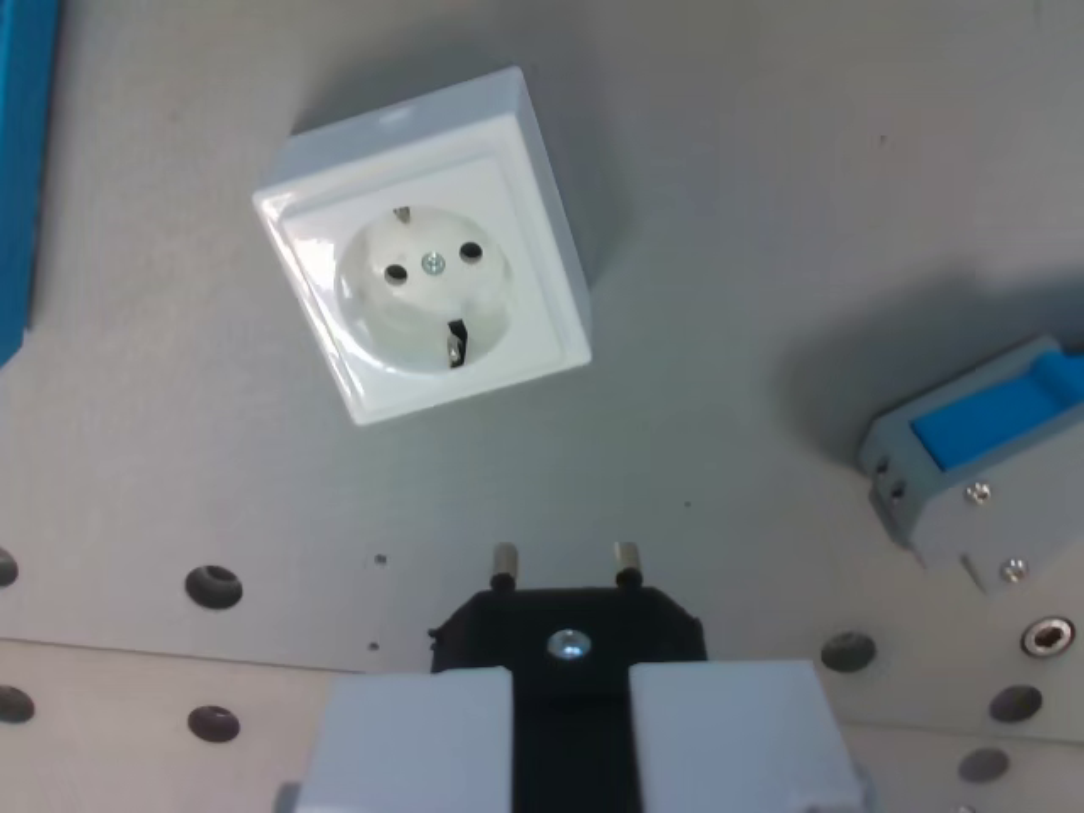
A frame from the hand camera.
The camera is 10.5 inches above the tabletop.
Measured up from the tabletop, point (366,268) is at 1.5 inches.
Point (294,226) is 2.0 inches above the tabletop.
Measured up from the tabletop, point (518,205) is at 1.9 inches.
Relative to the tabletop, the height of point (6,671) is 0.0 inches.
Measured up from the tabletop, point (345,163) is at 1.8 inches.
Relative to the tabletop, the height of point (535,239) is 2.0 inches.
